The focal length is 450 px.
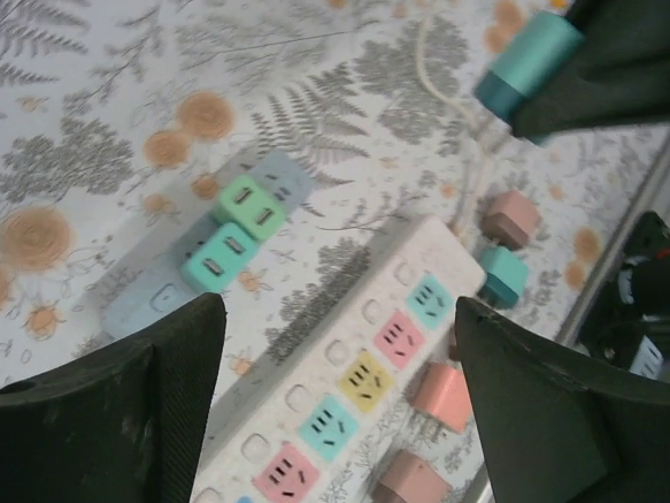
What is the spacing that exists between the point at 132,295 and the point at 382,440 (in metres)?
0.221

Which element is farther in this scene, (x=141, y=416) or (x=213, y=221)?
(x=213, y=221)

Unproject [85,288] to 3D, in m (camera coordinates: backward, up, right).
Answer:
(-0.299, -0.025, -0.167)

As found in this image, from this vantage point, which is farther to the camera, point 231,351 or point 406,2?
point 406,2

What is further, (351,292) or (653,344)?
(653,344)

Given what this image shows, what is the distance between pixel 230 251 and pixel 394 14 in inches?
12.26

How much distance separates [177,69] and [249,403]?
0.256 m

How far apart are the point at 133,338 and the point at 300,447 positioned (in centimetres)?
23.4

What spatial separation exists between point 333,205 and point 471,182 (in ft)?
0.494

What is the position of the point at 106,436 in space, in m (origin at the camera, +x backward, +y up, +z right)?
(-0.078, -0.032, -0.040)

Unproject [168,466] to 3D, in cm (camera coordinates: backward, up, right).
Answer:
(-10.5, -5.0, -3.9)

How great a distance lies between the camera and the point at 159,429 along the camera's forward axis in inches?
3.91

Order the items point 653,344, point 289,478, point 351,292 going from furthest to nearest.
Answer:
point 653,344 → point 351,292 → point 289,478

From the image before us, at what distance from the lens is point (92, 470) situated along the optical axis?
74mm

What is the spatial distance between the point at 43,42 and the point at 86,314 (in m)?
0.194

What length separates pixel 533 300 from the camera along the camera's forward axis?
44.5 cm

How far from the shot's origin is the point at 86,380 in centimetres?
7.8

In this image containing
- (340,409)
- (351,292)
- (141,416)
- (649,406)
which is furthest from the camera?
(351,292)

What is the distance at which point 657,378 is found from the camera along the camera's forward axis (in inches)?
19.62

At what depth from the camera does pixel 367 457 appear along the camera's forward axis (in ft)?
1.165

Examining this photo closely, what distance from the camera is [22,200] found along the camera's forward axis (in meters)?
0.292

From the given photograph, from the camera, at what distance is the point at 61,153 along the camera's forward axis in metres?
0.305

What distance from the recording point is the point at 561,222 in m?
0.477
